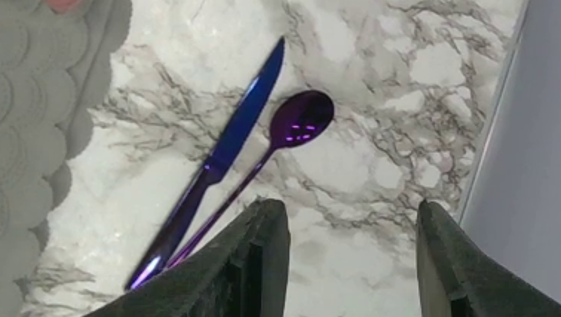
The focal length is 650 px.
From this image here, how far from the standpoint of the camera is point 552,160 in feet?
1.834

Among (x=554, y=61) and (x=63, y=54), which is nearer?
(x=63, y=54)

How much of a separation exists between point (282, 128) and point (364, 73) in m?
0.086

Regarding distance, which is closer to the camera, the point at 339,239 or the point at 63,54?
the point at 63,54

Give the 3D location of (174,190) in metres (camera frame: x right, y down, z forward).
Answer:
(-0.074, 0.022, 0.480)

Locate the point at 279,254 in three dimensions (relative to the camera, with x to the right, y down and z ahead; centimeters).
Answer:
(0.0, 2.0, 13.6)

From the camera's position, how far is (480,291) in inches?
3.45

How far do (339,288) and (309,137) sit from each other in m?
0.142

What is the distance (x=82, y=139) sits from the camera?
44.9 centimetres

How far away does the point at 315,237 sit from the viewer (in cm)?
53.2

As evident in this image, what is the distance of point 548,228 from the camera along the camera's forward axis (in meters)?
0.550

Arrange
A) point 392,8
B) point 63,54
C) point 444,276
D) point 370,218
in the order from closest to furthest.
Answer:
point 444,276
point 63,54
point 392,8
point 370,218

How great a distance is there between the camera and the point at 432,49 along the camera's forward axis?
53.7 centimetres

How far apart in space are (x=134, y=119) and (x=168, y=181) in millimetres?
51

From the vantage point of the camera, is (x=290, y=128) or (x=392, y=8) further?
(x=392, y=8)

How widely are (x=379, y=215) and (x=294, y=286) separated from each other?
9.3 centimetres

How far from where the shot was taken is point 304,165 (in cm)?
51.5

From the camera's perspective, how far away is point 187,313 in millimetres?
85

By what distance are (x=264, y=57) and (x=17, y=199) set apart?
0.624 ft

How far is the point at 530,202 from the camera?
57.3 centimetres

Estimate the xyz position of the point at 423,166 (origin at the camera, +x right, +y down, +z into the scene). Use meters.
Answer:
(0.127, 0.007, 0.558)

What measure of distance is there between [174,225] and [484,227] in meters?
0.302

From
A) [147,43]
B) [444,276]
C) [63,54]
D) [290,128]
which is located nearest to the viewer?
[444,276]
